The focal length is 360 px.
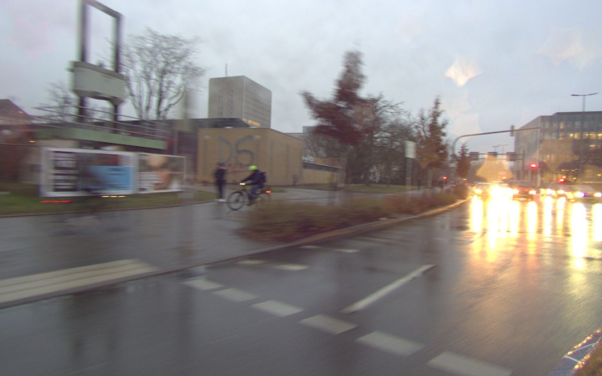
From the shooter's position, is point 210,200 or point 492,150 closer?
point 210,200

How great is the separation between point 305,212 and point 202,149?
1237 inches

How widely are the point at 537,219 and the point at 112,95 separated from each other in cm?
2351

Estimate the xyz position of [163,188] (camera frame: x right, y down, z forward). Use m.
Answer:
(-6.62, -0.01, 16.90)

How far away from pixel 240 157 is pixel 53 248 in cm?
3094

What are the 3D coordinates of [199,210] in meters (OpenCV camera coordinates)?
(-3.60, 0.77, 12.50)

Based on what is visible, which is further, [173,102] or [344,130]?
[173,102]

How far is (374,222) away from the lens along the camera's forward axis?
11959 mm

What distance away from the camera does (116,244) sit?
22.9ft

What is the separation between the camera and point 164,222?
9795 millimetres

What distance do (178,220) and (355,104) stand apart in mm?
6748

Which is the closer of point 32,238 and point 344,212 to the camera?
point 32,238

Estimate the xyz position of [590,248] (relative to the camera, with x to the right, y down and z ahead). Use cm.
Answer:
(667, 134, 845)

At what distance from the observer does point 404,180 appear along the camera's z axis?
7616cm

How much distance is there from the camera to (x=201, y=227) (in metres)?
9.45

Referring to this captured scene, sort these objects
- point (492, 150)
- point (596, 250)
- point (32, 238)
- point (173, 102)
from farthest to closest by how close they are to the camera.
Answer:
1. point (492, 150)
2. point (173, 102)
3. point (596, 250)
4. point (32, 238)

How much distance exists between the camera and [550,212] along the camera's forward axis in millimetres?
18683

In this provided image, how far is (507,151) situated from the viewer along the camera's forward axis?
70.6 metres

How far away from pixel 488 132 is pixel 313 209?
82.0ft

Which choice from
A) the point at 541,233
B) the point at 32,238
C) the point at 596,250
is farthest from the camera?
the point at 541,233

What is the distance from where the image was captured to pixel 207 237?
27.2ft

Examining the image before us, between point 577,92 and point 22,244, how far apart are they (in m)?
56.3

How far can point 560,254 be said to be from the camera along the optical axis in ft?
25.5
